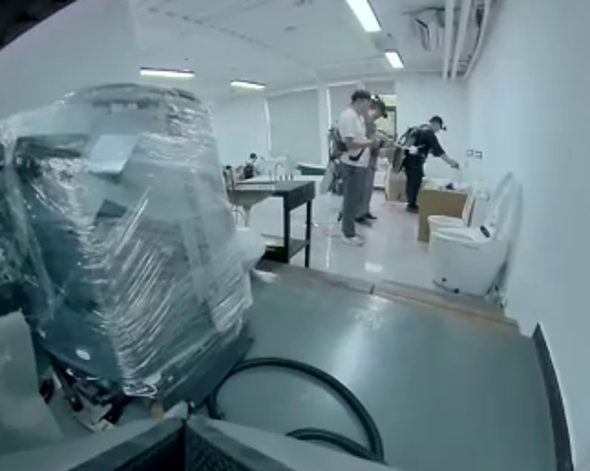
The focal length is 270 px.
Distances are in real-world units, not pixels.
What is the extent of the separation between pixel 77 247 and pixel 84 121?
263 millimetres

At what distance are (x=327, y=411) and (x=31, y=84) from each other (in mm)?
2287

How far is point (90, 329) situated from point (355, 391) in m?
0.957

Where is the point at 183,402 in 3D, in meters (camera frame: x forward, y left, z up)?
(0.732, 0.323, -0.535)

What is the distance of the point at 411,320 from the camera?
153.3 centimetres

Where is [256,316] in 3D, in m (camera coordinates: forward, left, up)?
(1.433, 0.187, -0.427)

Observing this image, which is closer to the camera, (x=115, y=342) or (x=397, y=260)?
(x=115, y=342)

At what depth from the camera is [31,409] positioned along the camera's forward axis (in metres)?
0.160

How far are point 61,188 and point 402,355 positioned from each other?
1.407 metres

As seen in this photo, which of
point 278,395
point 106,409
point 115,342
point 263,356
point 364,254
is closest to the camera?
point 115,342

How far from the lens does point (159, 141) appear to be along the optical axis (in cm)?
59.0

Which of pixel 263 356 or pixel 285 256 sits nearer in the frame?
pixel 263 356

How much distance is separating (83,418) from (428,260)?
319.9 cm

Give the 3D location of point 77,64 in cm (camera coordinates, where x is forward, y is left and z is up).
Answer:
(137.6, 131.1, 125.3)

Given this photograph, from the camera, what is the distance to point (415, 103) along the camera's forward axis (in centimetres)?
543.6

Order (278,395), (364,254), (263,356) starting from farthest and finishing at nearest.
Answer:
(364,254), (263,356), (278,395)

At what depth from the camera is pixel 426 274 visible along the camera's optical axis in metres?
2.673

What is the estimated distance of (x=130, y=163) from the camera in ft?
1.652

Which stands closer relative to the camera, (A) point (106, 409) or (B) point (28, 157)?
(B) point (28, 157)

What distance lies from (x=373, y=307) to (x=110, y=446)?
5.527ft

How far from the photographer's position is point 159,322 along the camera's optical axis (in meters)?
0.621

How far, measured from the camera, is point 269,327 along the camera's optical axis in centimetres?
135.7

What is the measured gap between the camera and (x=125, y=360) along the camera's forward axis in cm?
54.8
